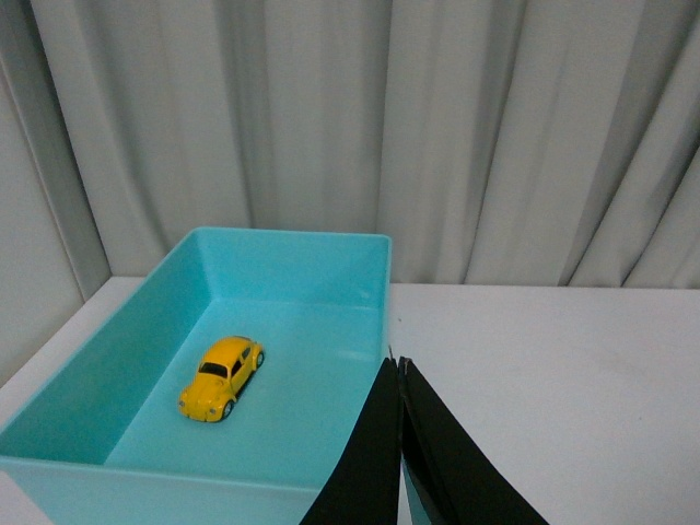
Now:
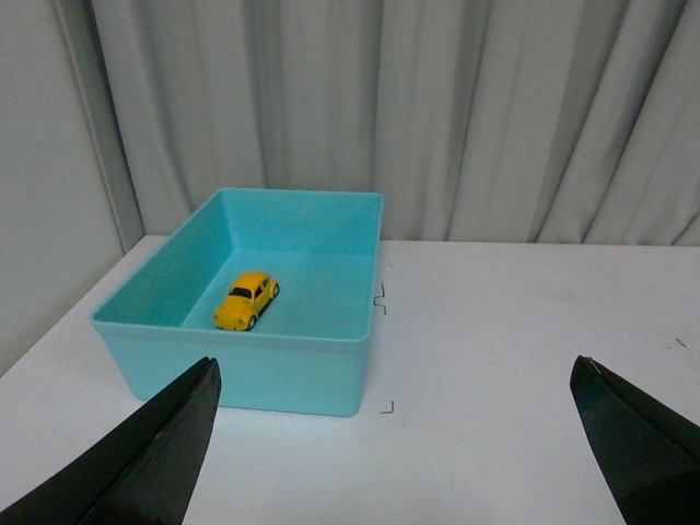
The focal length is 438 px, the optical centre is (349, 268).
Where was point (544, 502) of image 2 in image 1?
out of view
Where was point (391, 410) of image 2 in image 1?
hidden
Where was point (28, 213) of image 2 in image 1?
out of view
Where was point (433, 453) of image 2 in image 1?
hidden
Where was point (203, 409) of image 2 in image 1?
on the gripper
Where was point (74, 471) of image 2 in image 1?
on the gripper
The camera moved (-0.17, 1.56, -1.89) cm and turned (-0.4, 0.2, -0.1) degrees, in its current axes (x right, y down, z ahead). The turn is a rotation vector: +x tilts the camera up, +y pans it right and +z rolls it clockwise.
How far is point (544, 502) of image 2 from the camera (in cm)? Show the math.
Match in image 1: out of view, so can't triangulate
Depth by eye ≈ 33.4 cm
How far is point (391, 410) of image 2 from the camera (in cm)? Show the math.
Match in image 1: hidden, so can't triangulate
Depth by eye ≈ 40.9 cm
